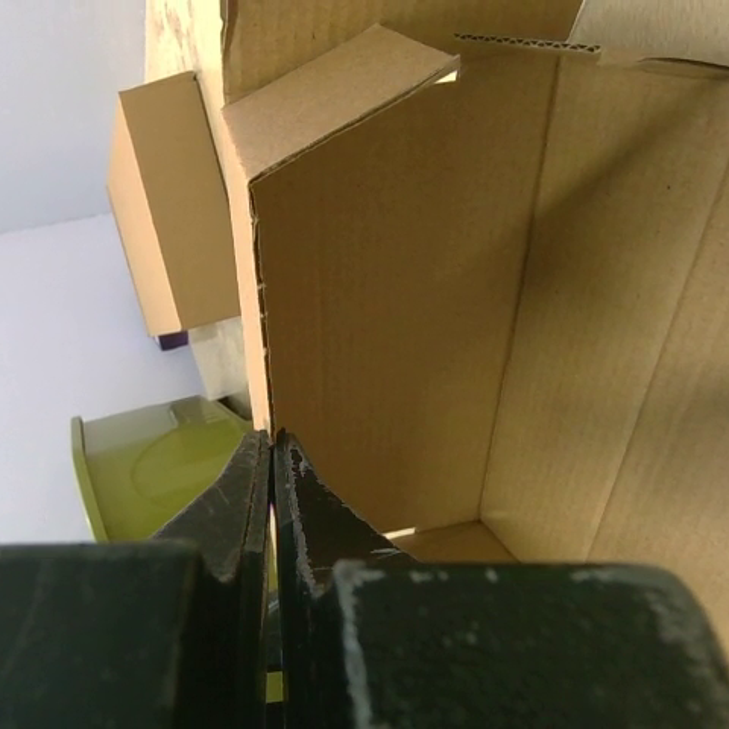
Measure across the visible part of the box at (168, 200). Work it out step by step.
Physical size ≈ 17.9 cm
Edge pixels: (140, 87), (199, 324)
Size in the image = √((199 − 140)² + (324 − 87)²) = 244 px
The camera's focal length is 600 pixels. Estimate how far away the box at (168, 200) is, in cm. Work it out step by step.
Distance from the camera = focal length × physical size / size in the image = 600 × 17.9 / 244 = 44.0 cm
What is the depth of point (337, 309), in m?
0.173
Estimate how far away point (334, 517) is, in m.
0.091
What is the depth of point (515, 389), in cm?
20.2
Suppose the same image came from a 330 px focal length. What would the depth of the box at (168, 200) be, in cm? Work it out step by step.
Distance from the camera = focal length × physical size / size in the image = 330 × 17.9 / 244 = 24.2 cm
